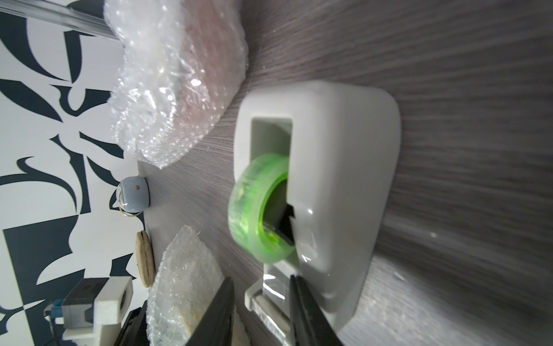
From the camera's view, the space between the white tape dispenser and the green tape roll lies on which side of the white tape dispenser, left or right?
left
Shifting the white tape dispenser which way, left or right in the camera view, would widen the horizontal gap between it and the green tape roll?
right
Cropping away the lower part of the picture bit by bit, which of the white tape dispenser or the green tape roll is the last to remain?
the white tape dispenser
